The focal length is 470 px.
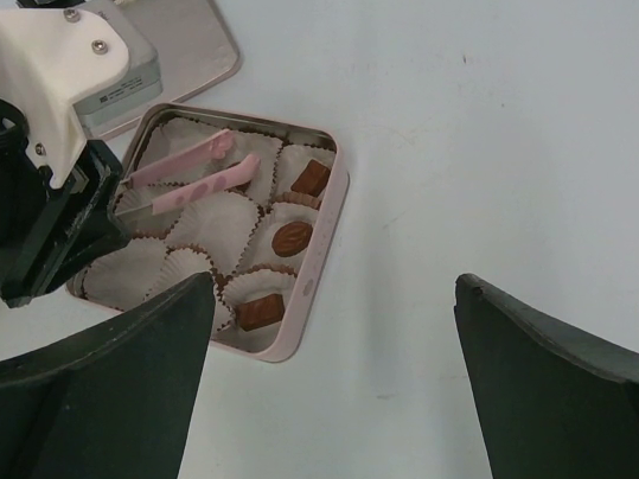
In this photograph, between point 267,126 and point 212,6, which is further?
point 212,6

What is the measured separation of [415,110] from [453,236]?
0.125m

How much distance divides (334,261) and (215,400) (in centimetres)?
14.3

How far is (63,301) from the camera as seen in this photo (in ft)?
1.373

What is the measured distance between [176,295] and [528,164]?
343 mm

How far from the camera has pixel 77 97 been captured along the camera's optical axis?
0.181 meters

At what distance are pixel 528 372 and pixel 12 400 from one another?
0.087 meters

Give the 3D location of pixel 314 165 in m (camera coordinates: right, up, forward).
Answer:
(-0.004, 0.062, 0.390)

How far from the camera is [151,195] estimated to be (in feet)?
1.346

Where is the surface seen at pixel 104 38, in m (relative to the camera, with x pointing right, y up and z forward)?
(-0.085, 0.080, 0.183)

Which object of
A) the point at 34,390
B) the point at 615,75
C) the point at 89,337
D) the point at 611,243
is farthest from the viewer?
the point at 615,75

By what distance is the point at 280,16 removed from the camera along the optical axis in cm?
48.5

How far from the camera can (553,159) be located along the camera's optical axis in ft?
1.238

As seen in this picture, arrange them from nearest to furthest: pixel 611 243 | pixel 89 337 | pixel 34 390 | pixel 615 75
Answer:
pixel 34 390 → pixel 89 337 → pixel 611 243 → pixel 615 75

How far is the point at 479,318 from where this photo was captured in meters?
0.123

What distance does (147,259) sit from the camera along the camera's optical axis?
40.1cm

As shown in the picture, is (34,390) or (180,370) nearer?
(34,390)

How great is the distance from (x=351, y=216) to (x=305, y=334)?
0.346 ft

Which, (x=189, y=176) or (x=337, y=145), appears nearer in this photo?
(x=337, y=145)

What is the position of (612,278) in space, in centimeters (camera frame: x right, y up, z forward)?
(22.0, -2.9, 33.9)

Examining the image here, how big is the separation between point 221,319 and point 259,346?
1.41 inches

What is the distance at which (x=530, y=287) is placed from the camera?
0.348m

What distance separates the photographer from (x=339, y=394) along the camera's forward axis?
0.349 meters
